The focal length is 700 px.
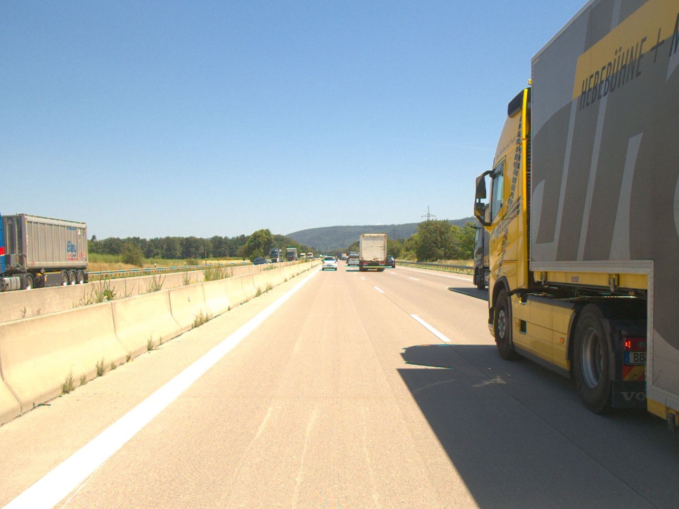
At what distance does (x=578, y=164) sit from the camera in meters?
7.51

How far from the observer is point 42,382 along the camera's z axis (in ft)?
24.3

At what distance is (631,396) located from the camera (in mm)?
6186

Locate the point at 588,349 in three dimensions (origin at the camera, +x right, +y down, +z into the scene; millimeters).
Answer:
(2589, 944, 7219)

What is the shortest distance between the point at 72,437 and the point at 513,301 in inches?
256

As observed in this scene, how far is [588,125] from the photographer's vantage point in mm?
7242

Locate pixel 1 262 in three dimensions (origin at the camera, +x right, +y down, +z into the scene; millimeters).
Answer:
(-16113, 355, 33695)

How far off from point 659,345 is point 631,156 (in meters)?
1.65

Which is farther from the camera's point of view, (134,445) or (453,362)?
(453,362)

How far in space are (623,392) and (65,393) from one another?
575 cm

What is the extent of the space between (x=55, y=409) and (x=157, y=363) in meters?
3.03

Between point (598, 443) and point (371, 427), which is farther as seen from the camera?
point (371, 427)

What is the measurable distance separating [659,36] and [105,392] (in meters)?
6.51

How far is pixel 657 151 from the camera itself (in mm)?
5732

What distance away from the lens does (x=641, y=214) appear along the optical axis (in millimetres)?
6040

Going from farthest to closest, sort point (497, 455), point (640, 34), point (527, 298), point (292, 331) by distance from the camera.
1. point (292, 331)
2. point (527, 298)
3. point (640, 34)
4. point (497, 455)

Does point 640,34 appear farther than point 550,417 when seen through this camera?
No

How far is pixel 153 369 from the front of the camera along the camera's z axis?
30.8 ft

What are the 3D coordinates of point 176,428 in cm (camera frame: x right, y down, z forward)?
(-144, 147, 624)

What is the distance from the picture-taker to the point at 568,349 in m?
7.85

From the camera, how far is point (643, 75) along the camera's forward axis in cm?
595

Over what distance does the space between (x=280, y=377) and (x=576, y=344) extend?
11.9 ft

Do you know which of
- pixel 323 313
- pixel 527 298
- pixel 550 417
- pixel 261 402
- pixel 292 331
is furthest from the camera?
pixel 323 313
